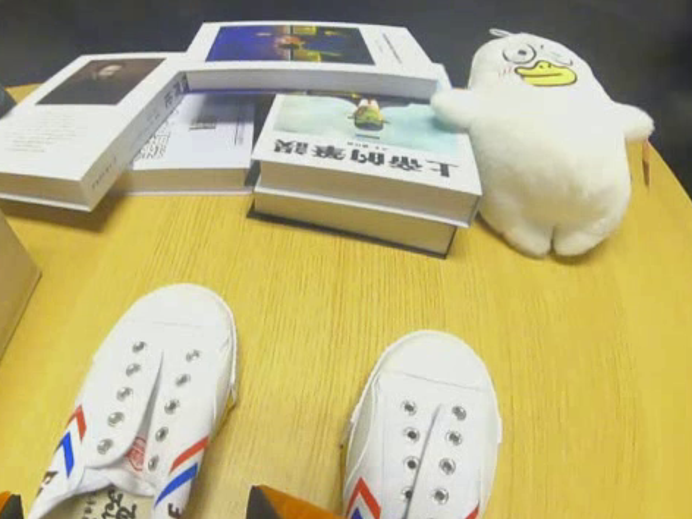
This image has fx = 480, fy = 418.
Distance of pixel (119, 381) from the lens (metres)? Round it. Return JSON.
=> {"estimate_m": 0.21}
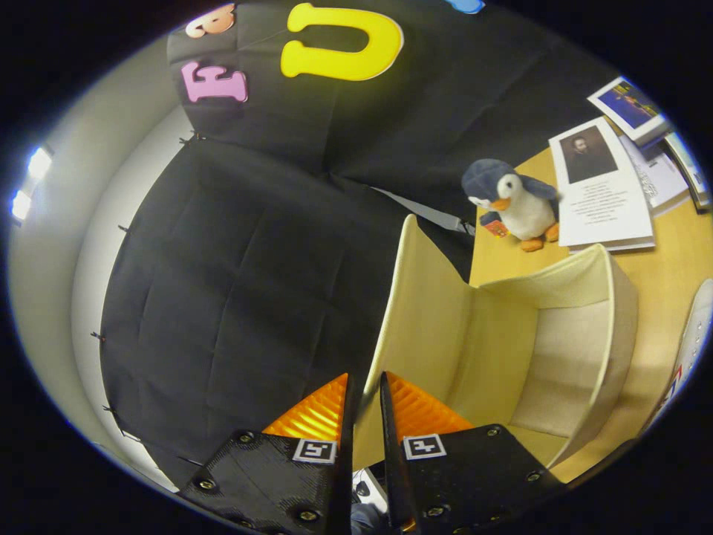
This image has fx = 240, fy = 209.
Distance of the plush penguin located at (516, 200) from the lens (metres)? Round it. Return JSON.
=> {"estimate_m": 0.33}
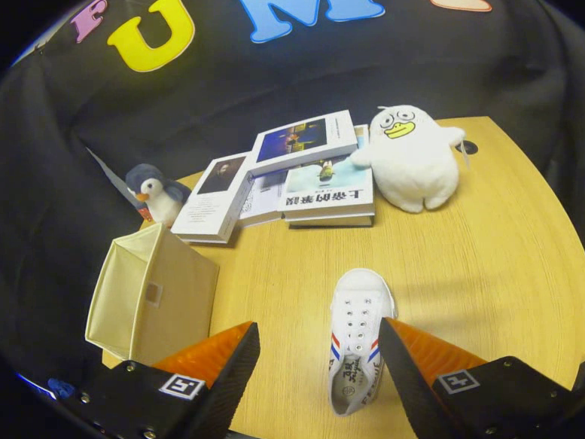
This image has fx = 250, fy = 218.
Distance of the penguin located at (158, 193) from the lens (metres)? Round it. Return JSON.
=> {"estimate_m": 0.56}
